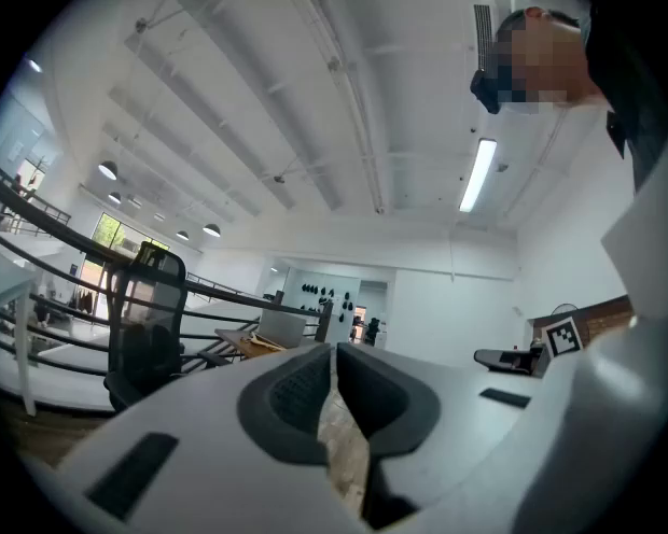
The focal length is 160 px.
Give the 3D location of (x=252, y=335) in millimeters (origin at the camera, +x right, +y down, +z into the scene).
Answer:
(-638, 542, 1143)

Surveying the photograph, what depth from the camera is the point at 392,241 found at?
10.473 feet

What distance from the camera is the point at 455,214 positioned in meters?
2.659

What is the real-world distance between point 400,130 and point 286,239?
3538mm

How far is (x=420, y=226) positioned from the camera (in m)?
3.078

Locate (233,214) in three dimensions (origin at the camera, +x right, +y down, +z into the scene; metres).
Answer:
(-3.702, -1.923, 5.229)

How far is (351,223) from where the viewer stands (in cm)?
368.4

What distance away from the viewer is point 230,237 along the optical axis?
5.389 meters

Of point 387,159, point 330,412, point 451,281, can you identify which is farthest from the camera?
point 451,281

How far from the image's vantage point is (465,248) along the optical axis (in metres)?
2.617

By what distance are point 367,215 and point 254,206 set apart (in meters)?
3.656

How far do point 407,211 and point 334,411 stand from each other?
3.679 metres

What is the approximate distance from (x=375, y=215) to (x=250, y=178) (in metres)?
3.243

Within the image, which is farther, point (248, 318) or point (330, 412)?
point (248, 318)

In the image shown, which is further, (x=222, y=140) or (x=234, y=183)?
(x=234, y=183)

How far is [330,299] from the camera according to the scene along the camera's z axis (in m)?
5.368

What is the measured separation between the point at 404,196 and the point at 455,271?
1.746 metres

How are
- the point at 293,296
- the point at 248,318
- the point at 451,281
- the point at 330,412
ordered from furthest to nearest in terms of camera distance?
the point at 293,296, the point at 248,318, the point at 451,281, the point at 330,412

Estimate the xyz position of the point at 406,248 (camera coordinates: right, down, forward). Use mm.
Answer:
(1437, -371, 3042)

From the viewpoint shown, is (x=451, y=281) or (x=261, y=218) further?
(x=261, y=218)

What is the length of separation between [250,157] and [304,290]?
4.427 m

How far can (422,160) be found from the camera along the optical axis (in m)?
2.110

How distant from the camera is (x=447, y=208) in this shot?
282.7cm
